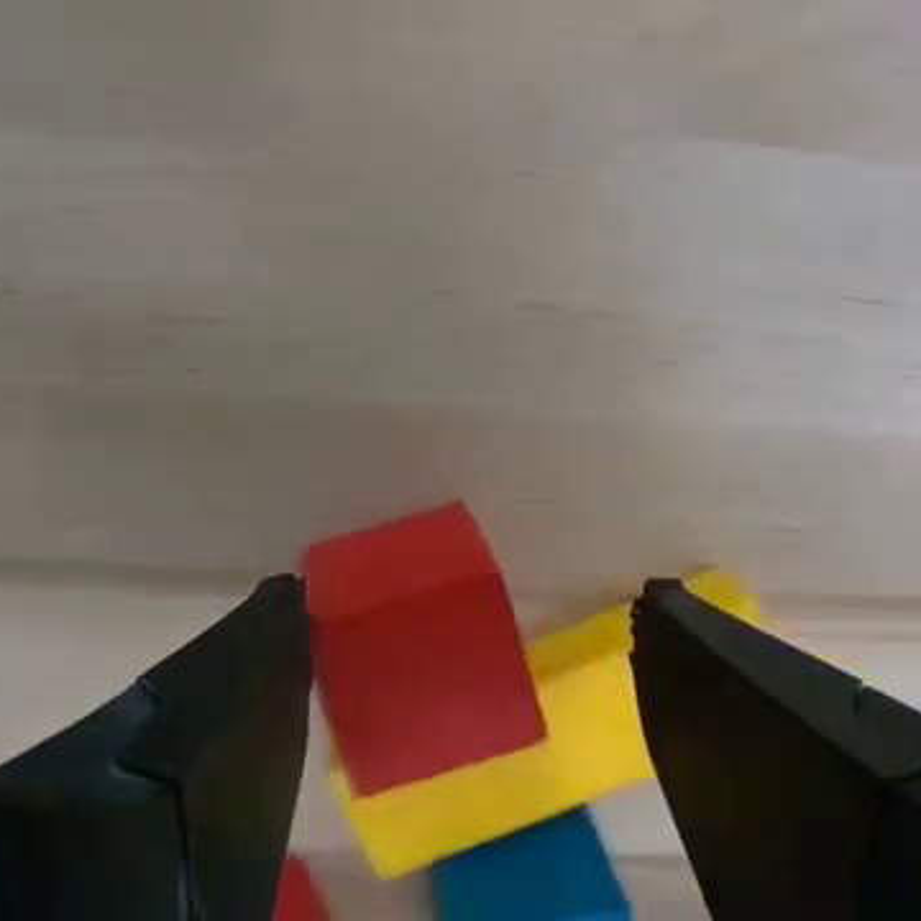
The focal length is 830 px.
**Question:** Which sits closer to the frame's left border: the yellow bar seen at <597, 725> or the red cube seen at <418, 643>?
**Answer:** the red cube

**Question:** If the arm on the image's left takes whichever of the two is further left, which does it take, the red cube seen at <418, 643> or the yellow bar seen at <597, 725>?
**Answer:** the red cube

